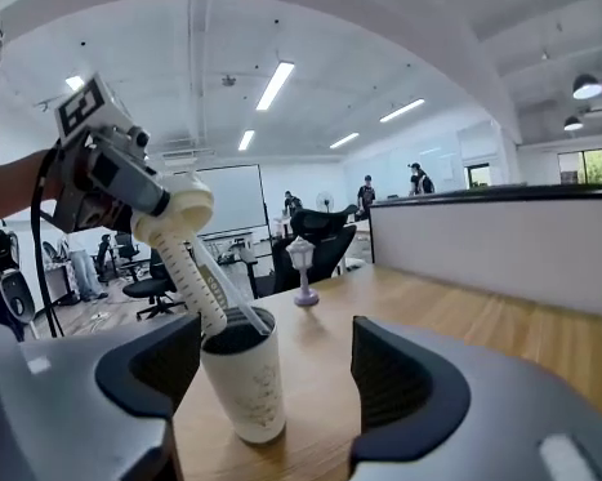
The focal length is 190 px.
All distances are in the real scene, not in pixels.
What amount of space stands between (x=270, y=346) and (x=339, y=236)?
3.047 ft

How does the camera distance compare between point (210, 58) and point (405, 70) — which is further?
point (405, 70)

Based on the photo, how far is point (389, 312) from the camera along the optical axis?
0.46m

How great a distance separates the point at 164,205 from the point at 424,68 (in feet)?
17.63

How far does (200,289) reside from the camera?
0.14m

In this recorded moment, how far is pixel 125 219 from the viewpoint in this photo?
17.5 centimetres

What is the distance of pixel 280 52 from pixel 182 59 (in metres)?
1.57

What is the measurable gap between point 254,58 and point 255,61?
0.236 ft

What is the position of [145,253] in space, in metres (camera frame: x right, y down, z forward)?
(-4.301, 0.433, 4.406)

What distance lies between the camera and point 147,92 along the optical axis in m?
2.19

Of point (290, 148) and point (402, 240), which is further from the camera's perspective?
point (290, 148)

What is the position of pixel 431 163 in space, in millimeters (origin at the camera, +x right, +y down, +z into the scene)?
(3416, -1924, 4372)

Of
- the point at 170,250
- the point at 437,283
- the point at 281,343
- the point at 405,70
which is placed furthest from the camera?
the point at 405,70

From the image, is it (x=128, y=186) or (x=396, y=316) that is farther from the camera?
(x=396, y=316)

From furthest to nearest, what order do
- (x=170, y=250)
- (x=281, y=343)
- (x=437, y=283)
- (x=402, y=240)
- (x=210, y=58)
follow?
(x=210, y=58) > (x=402, y=240) > (x=437, y=283) > (x=281, y=343) > (x=170, y=250)

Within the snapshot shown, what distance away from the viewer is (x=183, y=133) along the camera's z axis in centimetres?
403.3

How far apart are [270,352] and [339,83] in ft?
16.18

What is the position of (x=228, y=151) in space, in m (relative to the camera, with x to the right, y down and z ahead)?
(-2.068, -2.583, 5.024)

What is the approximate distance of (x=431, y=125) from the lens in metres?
4.08

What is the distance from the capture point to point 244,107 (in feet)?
12.29

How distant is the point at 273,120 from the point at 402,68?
3.39m

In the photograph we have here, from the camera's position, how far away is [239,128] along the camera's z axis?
15.151ft

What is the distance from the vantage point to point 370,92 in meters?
3.95
